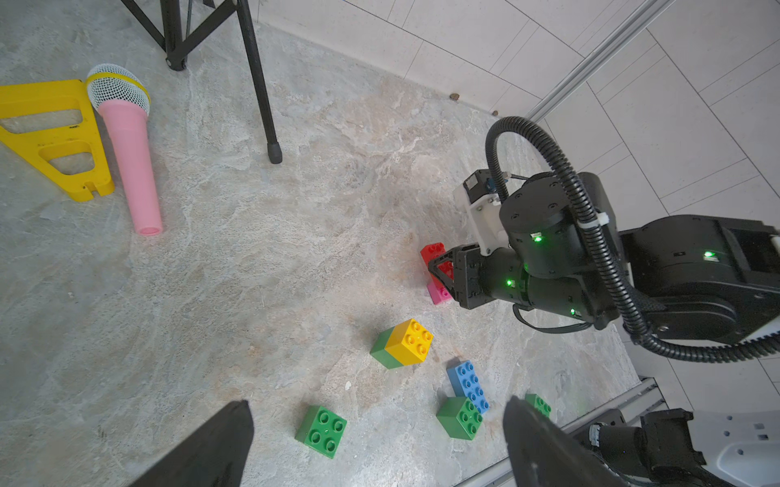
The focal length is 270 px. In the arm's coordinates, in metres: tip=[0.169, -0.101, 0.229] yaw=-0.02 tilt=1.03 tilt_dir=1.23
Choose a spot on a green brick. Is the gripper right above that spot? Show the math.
Green brick: pixel (323, 427)
Where the gripper would land: (275, 411)
Offset right in the image ≈ 0.038 m
Offset up in the image ≈ -0.012 m
Image right, in the arm's axes = (cos(yaw), sin(yaw)) = (cos(-0.02), sin(-0.02)) = (1.000, -0.020)
Image up, in the arm's axes = (-sin(yaw), cos(yaw)) = (0.020, 1.000)
Move = offset right * image right + offset up * image up = 0.038 * (1.000, -0.020) + (-0.012) * (0.020, 1.000) = (0.038, -0.013) m
New position = tip + move = (0.169, -0.101) + (0.038, -0.013) = (0.207, -0.114) m
Length of the move = sqrt(0.038^2 + (-0.013)^2) = 0.040 m
Lined up (within 0.02 m)? 0.040 >= 0.02, so no
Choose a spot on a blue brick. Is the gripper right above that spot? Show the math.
Blue brick: pixel (464, 379)
Where the gripper would land: (275, 411)
Offset right in the image ≈ 0.229 m
Offset up in the image ≈ 0.033 m
Image right, in the arm's axes = (cos(yaw), sin(yaw)) = (cos(-0.02), sin(-0.02)) = (1.000, -0.020)
Image up, in the arm's axes = (-sin(yaw), cos(yaw)) = (0.020, 1.000)
Move = offset right * image right + offset up * image up = 0.229 * (1.000, -0.020) + 0.033 * (0.020, 1.000) = (0.230, 0.028) m
New position = tip + move = (0.169, -0.101) + (0.230, 0.028) = (0.399, -0.073) m
Length of the move = sqrt(0.230^2 + 0.028^2) = 0.232 m
Lined up (within 0.02 m)? 0.232 >= 0.02, so no
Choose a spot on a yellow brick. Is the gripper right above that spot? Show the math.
Yellow brick: pixel (410, 339)
Where the gripper would land: (275, 411)
Offset right in the image ≈ 0.111 m
Offset up in the image ≈ 0.060 m
Image right, in the arm's axes = (cos(yaw), sin(yaw)) = (cos(-0.02), sin(-0.02)) = (1.000, -0.020)
Image up, in the arm's axes = (-sin(yaw), cos(yaw)) = (0.020, 1.000)
Move = offset right * image right + offset up * image up = 0.111 * (1.000, -0.020) + 0.060 * (0.020, 1.000) = (0.112, 0.058) m
New position = tip + move = (0.169, -0.101) + (0.112, 0.058) = (0.281, -0.043) m
Length of the move = sqrt(0.112^2 + 0.058^2) = 0.126 m
Lined up (within 0.02 m)? 0.126 >= 0.02, so no
